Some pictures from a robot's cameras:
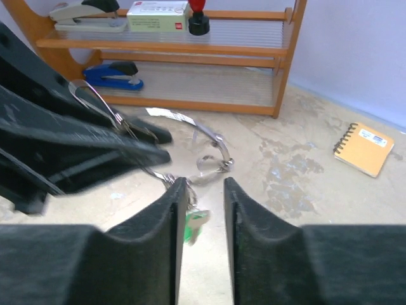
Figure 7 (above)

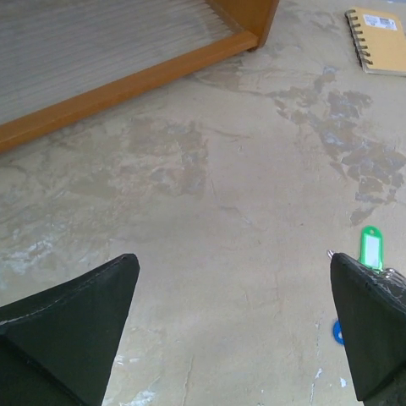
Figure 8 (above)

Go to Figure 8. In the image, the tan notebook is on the right.
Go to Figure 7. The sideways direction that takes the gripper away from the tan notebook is left.
